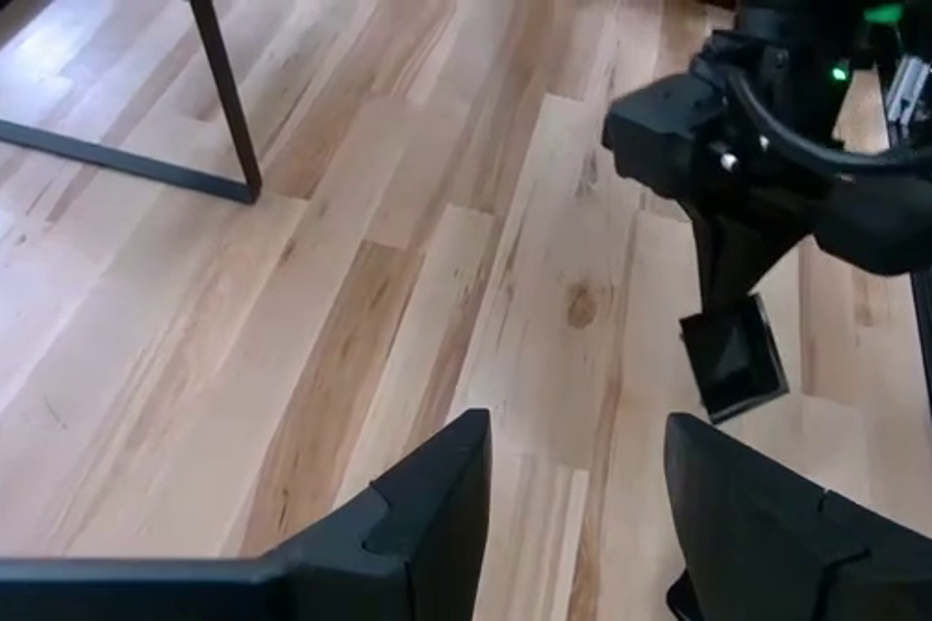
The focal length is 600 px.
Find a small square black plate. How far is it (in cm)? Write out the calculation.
Position in the image: (734, 354)
Edge pixels: (718, 312), (751, 409)
Size in the image = sqrt((751 - 718)^2 + (409 - 312)^2) = 102 px
Physical size: about 5.8 cm
Depth = focal length * physical size / size in the image = 600 * 5.8 / 102 = 34.1 cm
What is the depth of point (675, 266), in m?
0.434
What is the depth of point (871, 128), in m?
0.559
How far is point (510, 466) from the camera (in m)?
0.342
